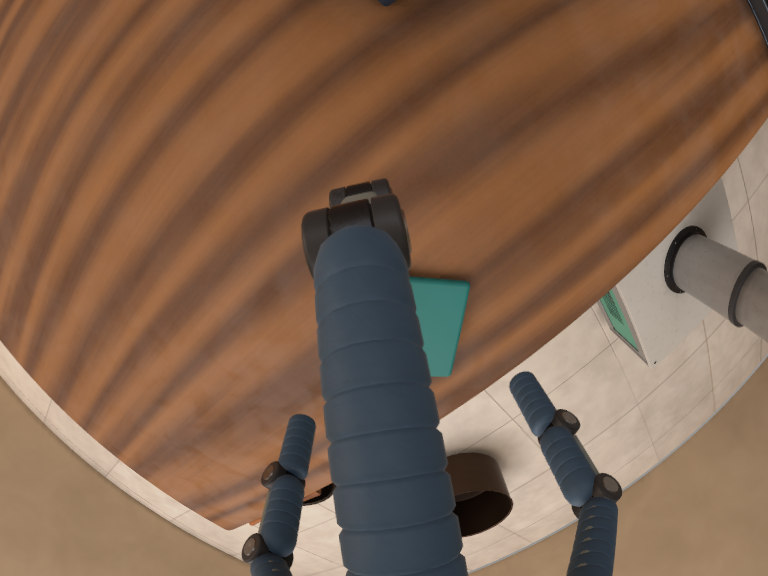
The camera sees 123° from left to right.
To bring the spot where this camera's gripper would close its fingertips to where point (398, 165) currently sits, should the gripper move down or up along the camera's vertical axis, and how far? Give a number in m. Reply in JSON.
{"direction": "up", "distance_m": 0.097}

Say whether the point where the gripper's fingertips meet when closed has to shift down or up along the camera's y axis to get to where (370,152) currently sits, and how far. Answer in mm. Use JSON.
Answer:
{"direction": "up", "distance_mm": 104}

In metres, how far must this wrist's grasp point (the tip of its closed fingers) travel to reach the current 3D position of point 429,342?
0.05

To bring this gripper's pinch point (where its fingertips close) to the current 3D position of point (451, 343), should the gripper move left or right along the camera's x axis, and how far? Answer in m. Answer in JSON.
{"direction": "right", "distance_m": 0.035}

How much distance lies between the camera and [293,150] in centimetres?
18.0

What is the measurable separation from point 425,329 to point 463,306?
0.03 meters

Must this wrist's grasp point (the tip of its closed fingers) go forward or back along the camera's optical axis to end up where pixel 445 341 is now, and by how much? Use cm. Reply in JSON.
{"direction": "forward", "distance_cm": 5.0}

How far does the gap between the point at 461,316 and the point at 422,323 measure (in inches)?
0.97

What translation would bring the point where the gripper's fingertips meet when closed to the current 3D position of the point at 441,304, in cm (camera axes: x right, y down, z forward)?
(2.7, -2.1, 4.0)

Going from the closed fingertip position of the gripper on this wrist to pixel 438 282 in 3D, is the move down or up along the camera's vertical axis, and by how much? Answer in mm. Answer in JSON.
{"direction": "up", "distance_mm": 35}

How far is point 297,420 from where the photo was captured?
180mm

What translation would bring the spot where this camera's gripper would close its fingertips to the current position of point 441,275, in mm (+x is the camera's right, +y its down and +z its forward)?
(26, -39, 39)

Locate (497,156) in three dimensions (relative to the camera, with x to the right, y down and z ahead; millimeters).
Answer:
(64, -74, 185)

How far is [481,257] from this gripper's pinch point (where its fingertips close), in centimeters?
7.9

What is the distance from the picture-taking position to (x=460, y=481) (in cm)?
124.4

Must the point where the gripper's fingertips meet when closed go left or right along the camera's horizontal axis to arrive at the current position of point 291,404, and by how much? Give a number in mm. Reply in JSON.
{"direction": "left", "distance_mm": 75}

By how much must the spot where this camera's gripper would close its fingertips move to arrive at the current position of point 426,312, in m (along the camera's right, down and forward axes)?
(0.018, -0.017, 0.041)

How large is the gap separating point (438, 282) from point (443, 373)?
6.6 centimetres

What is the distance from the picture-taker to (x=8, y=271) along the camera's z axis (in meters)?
0.19

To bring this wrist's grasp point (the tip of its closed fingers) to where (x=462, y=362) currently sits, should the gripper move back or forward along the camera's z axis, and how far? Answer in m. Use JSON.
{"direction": "forward", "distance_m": 0.064}
